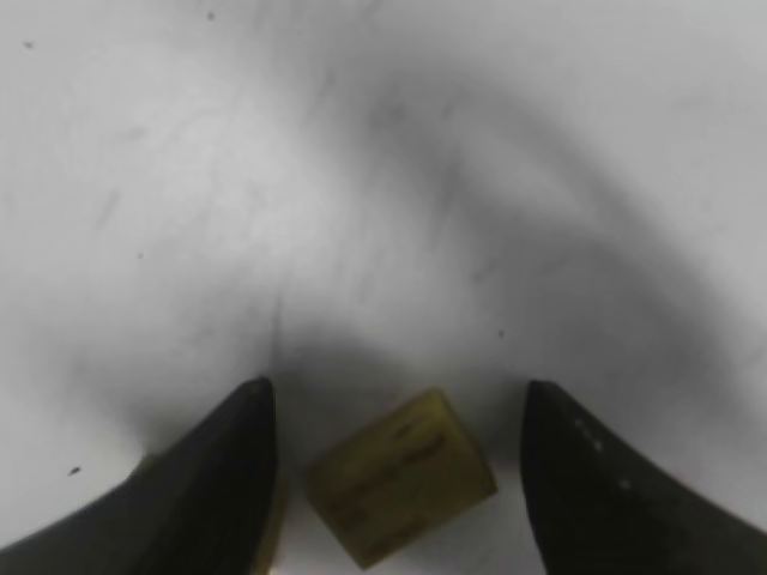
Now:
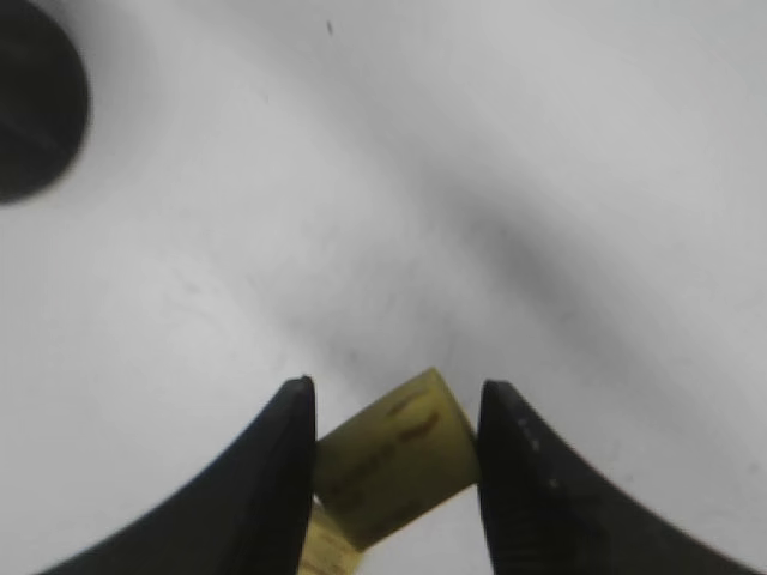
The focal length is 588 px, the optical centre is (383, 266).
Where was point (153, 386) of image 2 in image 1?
out of view
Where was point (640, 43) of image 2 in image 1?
out of view
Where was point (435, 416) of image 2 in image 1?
moved
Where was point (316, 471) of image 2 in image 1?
on the gripper
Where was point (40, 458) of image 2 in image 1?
out of view
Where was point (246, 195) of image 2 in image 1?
out of view
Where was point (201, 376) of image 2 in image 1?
out of view
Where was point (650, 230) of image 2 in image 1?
out of view
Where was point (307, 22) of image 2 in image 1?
out of view
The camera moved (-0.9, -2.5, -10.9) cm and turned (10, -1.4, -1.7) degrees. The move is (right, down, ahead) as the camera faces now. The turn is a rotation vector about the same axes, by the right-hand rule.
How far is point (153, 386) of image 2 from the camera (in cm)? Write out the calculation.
In image 1: out of view, so can't triangulate
Depth by eye ≈ 22.5 cm
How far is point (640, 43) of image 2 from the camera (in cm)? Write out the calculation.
In image 1: out of view, so can't triangulate
Depth by eye ≈ 21.2 cm
